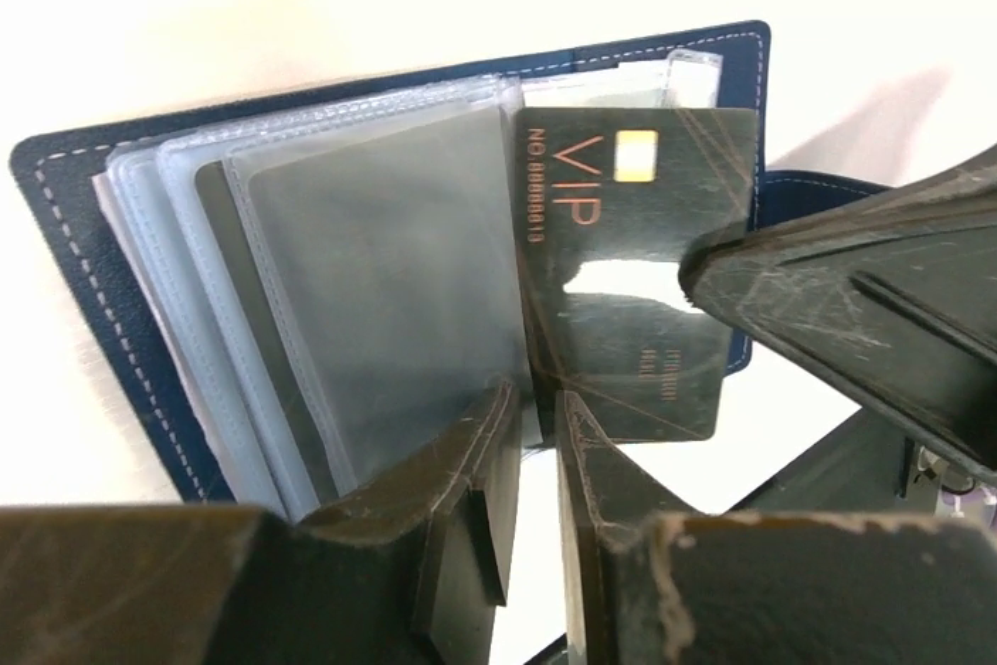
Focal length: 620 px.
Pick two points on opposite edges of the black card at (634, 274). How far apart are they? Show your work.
Real span: about 7.8 cm
Endpoints: (632, 440), (636, 110)
Apparent span = sqrt((636 - 632)^2 + (440 - 110)^2) = 330 px
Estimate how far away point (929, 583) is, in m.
0.03
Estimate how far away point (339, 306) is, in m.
0.12
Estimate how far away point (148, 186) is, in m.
0.10
